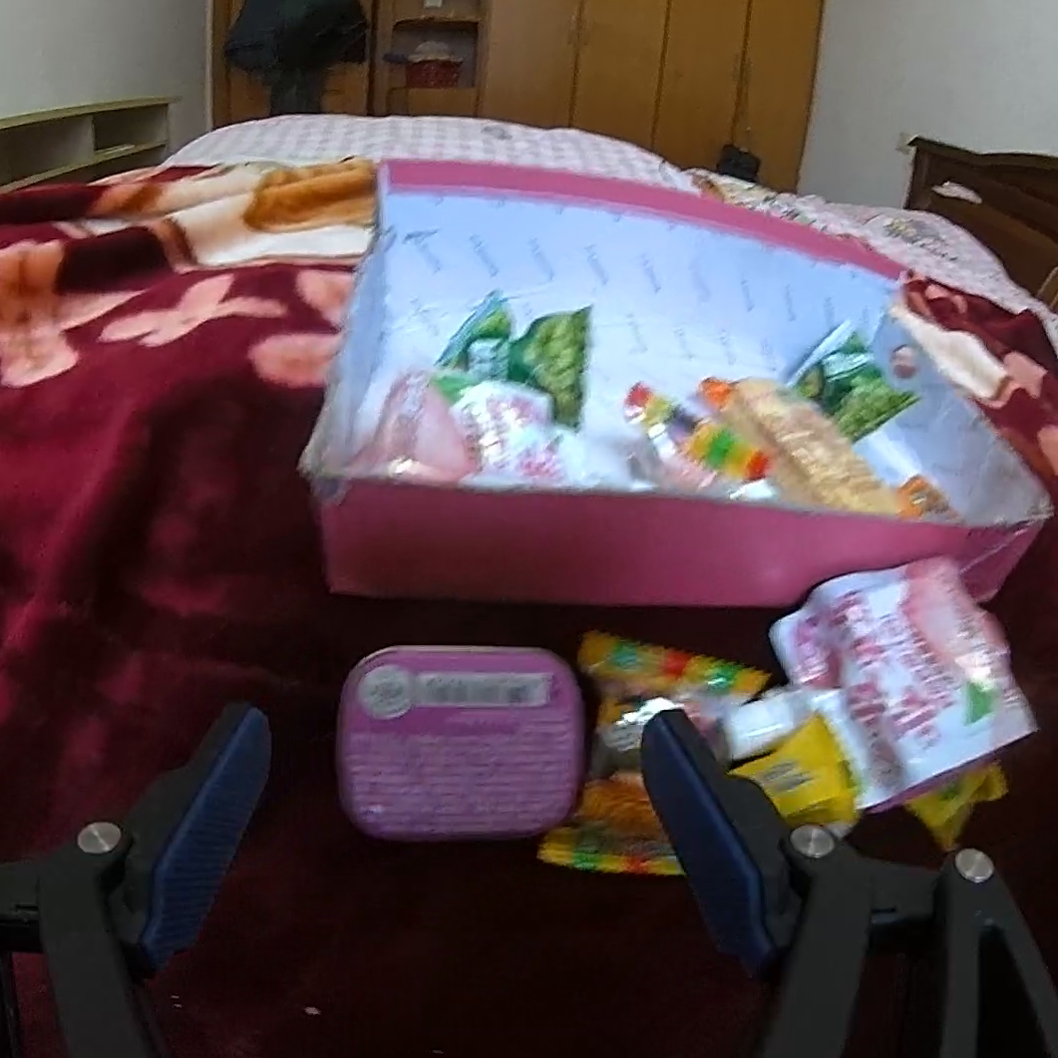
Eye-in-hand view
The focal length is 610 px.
Tell me the distance from the viewpoint to the tin. [m] Just the number.
=> 0.135
Does the tin fit in 0.04 m of space side to side? (yes/no)
=> No
Let me check the distance from the tin at (463, 742) to the snack box at (557, 550). [m] Just the number.
=> 0.057
